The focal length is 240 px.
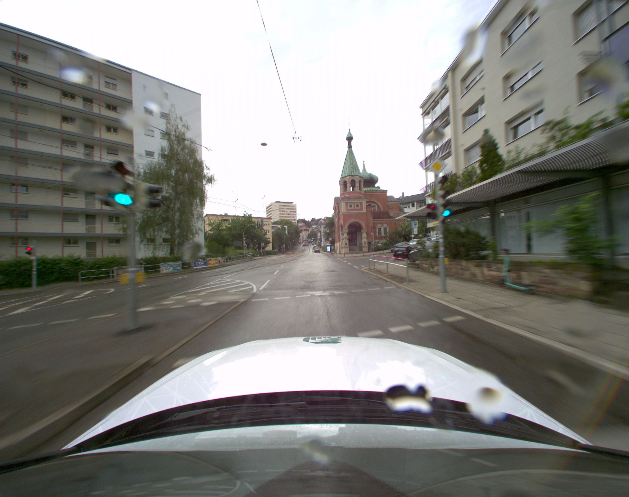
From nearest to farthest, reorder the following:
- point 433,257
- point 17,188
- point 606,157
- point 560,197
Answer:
point 606,157 < point 560,197 < point 433,257 < point 17,188

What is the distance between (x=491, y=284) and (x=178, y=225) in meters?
28.0

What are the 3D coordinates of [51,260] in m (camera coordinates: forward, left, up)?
(17.76, 20.16, -1.04)

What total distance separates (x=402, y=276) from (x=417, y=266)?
3323mm

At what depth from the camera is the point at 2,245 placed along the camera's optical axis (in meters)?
23.5

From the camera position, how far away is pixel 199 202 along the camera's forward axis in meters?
33.4

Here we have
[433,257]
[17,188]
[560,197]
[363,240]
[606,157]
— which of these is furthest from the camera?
[363,240]

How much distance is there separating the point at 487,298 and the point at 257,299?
6326 millimetres

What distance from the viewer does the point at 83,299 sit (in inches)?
346

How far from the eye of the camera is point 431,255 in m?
12.2

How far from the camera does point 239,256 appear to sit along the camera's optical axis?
41539 mm

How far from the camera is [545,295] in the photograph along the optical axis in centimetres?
596

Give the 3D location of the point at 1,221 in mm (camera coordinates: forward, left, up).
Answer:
(22721, 30647, 2395)

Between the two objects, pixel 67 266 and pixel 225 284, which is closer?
pixel 225 284

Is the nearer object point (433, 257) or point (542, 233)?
point (542, 233)

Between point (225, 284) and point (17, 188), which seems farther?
point (17, 188)

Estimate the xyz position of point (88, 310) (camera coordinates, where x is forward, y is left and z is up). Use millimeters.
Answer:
(6594, 6466, -1767)

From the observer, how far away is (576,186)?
841 cm

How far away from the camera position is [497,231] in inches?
466

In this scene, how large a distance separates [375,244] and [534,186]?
36.1 m

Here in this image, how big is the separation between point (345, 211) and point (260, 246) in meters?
29.2

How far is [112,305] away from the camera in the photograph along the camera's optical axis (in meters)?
7.25

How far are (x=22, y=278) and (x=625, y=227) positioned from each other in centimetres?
3231
